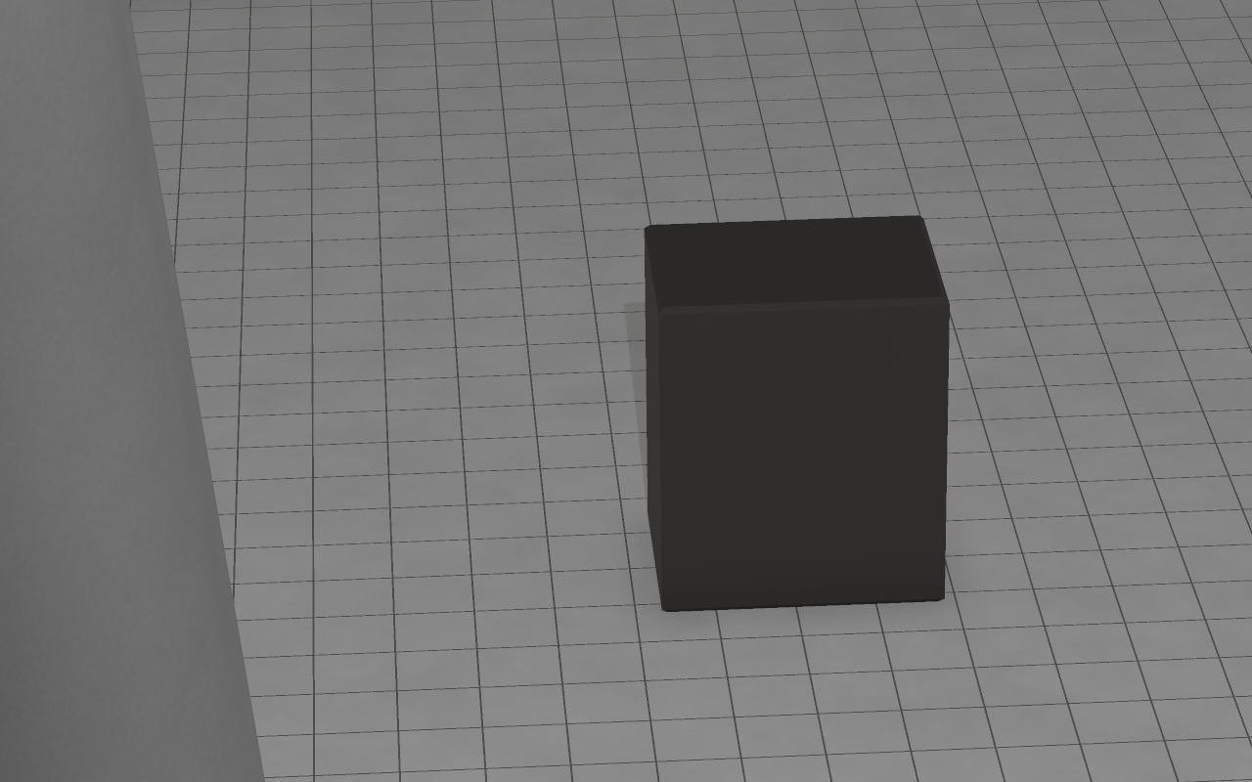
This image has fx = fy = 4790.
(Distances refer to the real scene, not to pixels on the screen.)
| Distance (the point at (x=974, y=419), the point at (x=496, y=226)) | 52cm |
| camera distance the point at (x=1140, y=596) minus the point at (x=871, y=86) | -87cm |
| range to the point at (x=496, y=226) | 386cm |
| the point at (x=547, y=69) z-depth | 418cm |
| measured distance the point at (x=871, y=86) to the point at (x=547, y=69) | 29cm |
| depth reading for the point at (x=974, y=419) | 352cm |
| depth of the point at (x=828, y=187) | 393cm |
